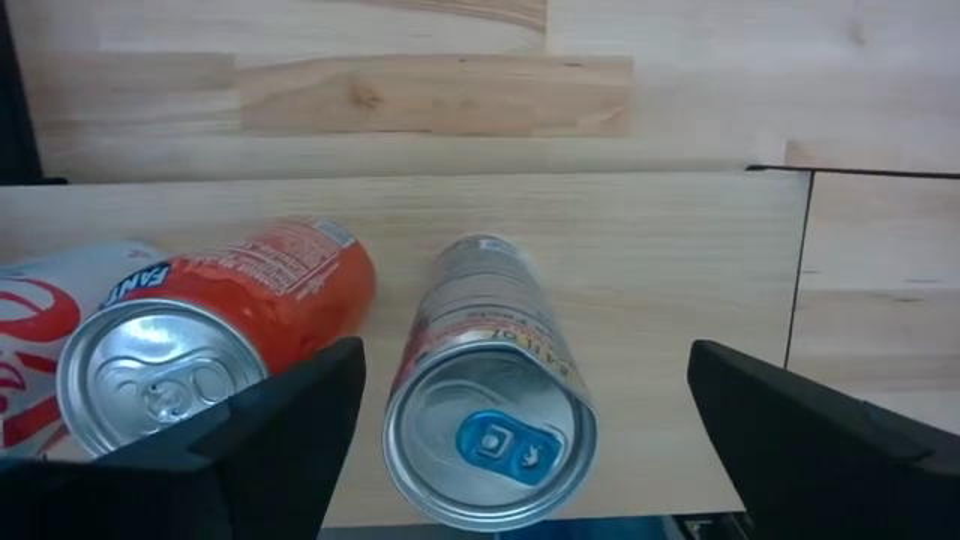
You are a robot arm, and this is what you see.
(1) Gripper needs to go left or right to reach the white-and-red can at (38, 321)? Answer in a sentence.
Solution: To reach the white-and-red can at (38, 321), the hand has to go left.
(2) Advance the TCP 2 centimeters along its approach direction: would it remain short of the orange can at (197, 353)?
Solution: no
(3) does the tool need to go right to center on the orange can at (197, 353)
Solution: no
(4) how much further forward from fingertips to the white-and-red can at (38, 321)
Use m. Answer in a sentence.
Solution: Ignoring sideways offset, the white-and-red can at (38, 321) is ahead of the fingertips along the gripper's pointing direction by 0.041 meters.
